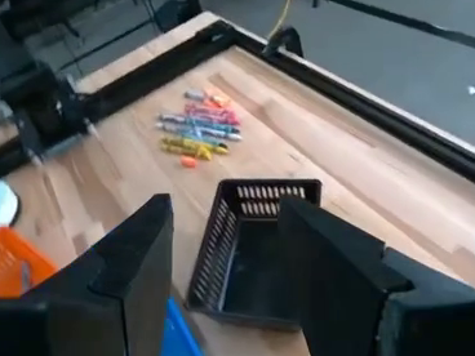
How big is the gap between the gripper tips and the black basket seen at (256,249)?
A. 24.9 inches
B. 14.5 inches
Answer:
B
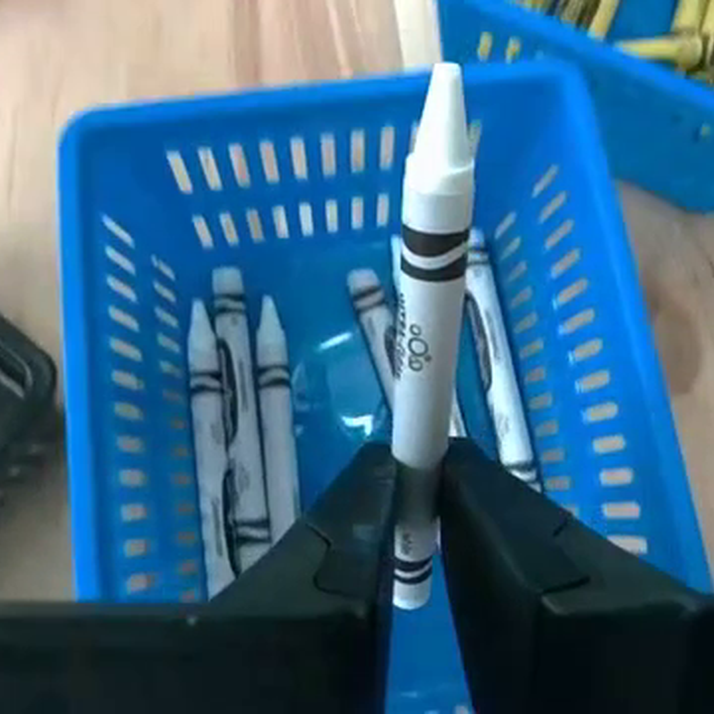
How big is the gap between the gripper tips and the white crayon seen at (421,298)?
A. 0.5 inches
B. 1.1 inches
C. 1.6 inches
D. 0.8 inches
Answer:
C
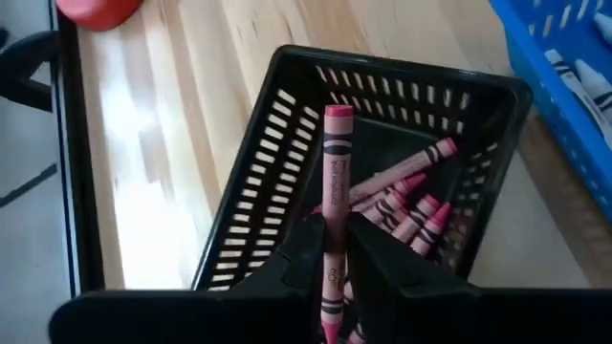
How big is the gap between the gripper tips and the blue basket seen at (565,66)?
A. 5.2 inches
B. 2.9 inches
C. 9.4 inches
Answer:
A
